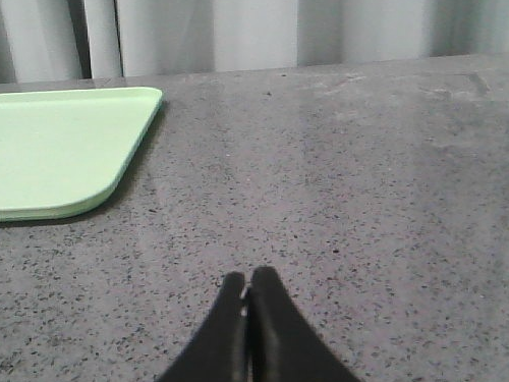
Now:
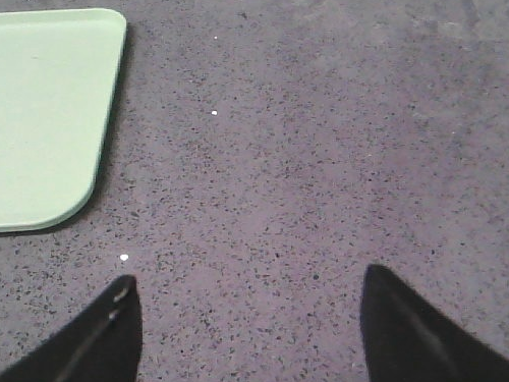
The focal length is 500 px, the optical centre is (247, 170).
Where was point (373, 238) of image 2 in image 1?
[397, 224]
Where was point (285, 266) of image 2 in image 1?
[303, 243]
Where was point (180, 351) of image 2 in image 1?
[187, 306]
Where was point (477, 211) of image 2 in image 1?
[507, 204]
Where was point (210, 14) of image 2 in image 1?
[237, 94]
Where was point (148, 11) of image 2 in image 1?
[182, 94]
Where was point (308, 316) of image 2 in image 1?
[328, 279]
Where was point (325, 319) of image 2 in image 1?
[346, 281]
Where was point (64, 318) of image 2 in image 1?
[67, 282]
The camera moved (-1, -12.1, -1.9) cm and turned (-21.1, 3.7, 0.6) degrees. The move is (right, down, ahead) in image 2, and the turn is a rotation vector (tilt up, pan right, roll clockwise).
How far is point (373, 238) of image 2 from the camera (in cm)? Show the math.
Same point in image 1: (397, 224)
Lens distortion: small
Without the rotation = (397, 224) rotated by (21.1, -3.7, -0.6) degrees = (366, 36)
Disparity in y = 36 - 238 = -202 px
Pixels from centre = 36 - 170 = -134 px
Depth = (focal length * move down - pixels from centre * move ahead) / disparity = (500 * (-12.1) - (-134) * (-1.9)) / (-202) = (-6050 - 254.6) / (-202) = -6304.6 / (-202) = 31.2 cm
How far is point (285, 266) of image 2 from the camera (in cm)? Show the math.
Same point in image 1: (303, 243)
Lens distortion: small
Without the rotation = (303, 243) rotated by (21.1, -3.7, -0.6) degrees = (271, 56)
Disparity in y = 56 - 266 = -210 px
Pixels from centre = 56 - 170 = -114 px
Depth = (focal length * move down - pixels from centre * move ahead) / disparity = (500 * (-12.1) - (-114) * (-1.9)) / (-210) = (-6050 - 216.6) / (-210) = -6266.6 / (-210) = 29.8 cm
